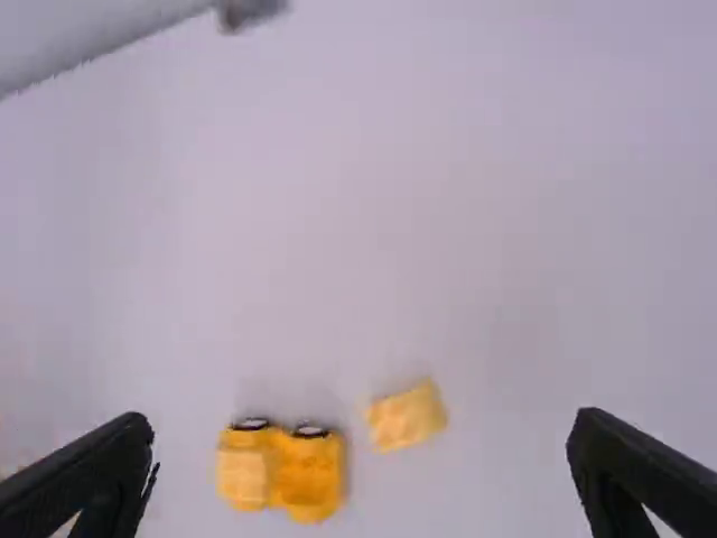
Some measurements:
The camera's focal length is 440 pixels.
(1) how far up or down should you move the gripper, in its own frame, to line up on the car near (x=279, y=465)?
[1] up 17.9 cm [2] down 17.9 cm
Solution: 2
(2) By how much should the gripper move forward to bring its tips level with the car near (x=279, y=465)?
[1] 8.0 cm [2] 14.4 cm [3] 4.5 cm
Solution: 2
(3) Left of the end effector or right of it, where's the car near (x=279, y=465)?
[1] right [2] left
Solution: 2
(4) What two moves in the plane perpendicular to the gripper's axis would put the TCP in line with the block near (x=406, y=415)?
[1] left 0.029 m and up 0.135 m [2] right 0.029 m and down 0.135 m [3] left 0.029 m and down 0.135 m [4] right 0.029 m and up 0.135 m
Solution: 2
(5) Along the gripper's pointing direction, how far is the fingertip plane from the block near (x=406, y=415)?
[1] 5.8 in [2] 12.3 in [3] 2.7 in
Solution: 1
